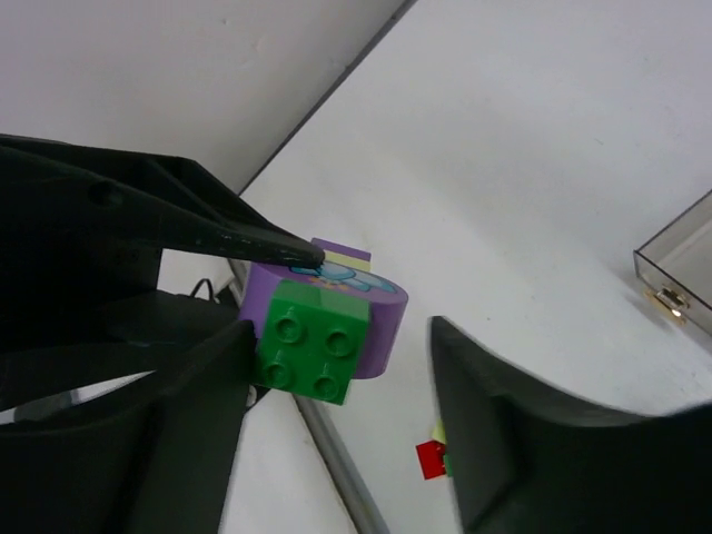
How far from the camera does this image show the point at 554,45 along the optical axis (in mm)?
516

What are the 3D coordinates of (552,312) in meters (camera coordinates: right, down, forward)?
(0.188, 0.040, 0.423)

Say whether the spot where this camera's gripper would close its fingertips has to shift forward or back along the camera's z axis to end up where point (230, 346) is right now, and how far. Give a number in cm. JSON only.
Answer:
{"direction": "back", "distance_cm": 2.9}

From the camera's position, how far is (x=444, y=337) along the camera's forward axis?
0.126m

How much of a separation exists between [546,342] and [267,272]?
13.37 inches

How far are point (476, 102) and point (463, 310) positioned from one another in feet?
0.881

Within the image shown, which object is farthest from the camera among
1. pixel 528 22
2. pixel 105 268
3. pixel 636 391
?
pixel 528 22

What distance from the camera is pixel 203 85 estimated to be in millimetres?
681

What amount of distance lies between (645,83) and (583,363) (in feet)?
0.958

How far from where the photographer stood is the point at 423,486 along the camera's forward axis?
43.7 cm

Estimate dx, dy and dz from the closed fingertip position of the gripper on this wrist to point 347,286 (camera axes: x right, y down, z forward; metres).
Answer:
(0.001, -0.013, 0.019)

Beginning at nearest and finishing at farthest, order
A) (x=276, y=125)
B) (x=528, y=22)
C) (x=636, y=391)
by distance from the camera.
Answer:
(x=636, y=391) < (x=528, y=22) < (x=276, y=125)

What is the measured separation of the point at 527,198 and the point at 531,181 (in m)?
0.020

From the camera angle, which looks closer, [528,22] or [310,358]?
[310,358]

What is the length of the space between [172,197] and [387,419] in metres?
0.379

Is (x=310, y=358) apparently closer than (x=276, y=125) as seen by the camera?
Yes

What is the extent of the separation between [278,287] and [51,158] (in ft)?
0.275

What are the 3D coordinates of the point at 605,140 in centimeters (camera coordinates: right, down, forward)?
(25.4, -13.3, 44.7)

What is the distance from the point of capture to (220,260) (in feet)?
2.398

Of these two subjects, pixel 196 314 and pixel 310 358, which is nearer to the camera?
pixel 310 358

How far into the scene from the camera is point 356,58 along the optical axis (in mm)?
780

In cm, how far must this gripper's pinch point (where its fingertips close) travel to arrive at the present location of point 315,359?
1.5

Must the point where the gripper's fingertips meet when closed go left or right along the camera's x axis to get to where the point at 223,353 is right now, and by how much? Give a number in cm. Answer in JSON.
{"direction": "left", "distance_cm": 3.0}

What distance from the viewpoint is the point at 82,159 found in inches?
5.91

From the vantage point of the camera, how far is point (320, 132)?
0.699 m

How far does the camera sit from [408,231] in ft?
1.786

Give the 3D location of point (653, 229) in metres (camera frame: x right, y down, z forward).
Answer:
(0.269, -0.037, 0.397)
